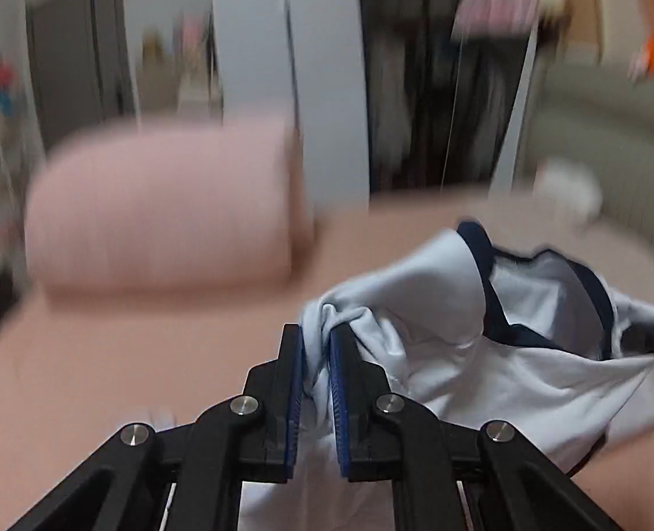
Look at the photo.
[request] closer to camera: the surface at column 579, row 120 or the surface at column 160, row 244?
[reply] surface at column 160, row 244
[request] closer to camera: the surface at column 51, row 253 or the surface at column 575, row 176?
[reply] surface at column 51, row 253
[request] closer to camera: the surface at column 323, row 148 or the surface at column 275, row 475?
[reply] surface at column 275, row 475
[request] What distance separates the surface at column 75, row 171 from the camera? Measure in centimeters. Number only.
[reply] 80.4
